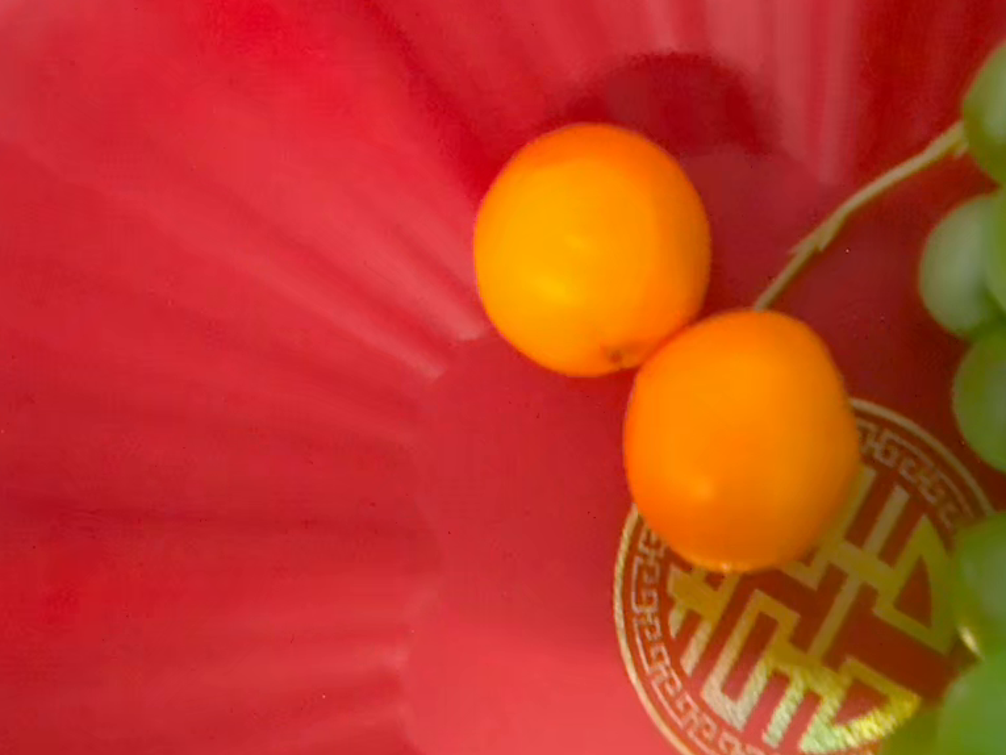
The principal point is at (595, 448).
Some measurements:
Operator: Using the camera axes x right, y up, z backward, what are the x, y, z coordinates of the orange ball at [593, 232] in m?
Robot: 0.002, 0.028, -0.114
